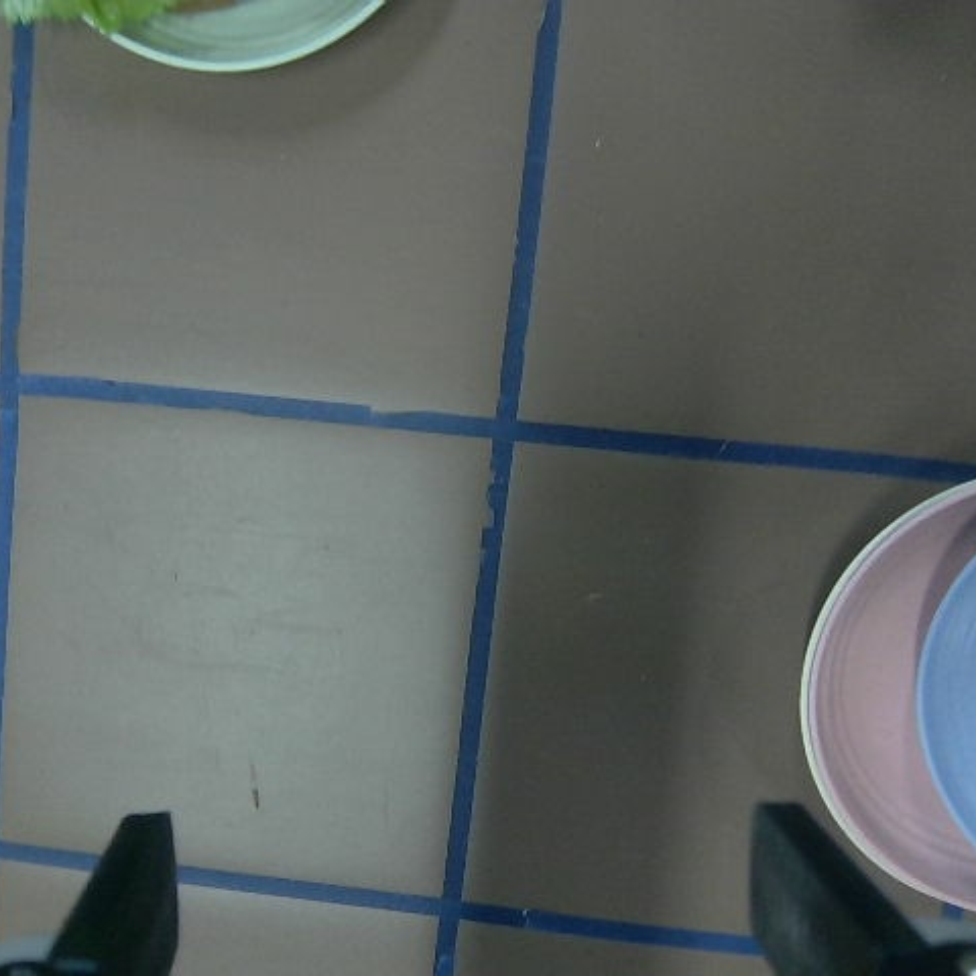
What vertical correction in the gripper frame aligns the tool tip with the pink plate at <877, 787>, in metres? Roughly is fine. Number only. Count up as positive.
-0.11
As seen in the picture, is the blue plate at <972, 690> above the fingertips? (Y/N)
Y.
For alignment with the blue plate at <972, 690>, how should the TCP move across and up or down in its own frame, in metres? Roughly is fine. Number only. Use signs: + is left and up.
-0.26, -0.07
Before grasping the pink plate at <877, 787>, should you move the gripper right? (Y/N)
Y.
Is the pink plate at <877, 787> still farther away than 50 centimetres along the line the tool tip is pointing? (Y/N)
N.
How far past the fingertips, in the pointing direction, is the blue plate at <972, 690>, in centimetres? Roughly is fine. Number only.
27
